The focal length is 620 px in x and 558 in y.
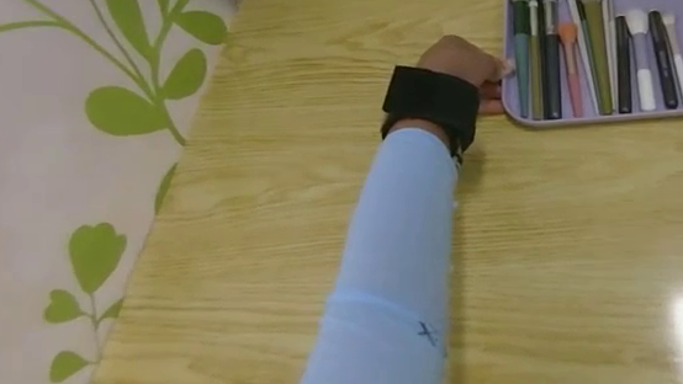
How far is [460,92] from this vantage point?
16.83 inches

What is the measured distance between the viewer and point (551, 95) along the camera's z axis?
1.634ft

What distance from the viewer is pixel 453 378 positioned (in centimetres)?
43.0

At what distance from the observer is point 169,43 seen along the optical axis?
61.6 cm

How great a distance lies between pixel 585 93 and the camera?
48.6 centimetres

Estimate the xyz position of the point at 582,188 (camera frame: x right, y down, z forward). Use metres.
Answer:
(0.183, 0.000, 0.459)

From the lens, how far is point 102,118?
541mm

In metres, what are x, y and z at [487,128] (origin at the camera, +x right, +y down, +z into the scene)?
(0.121, -0.058, 0.514)

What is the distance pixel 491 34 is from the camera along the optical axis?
56.1cm

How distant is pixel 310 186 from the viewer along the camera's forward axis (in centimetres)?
57.0

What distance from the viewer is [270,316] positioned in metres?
0.525

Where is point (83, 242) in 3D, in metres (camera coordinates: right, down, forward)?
(-0.183, 0.037, 0.545)
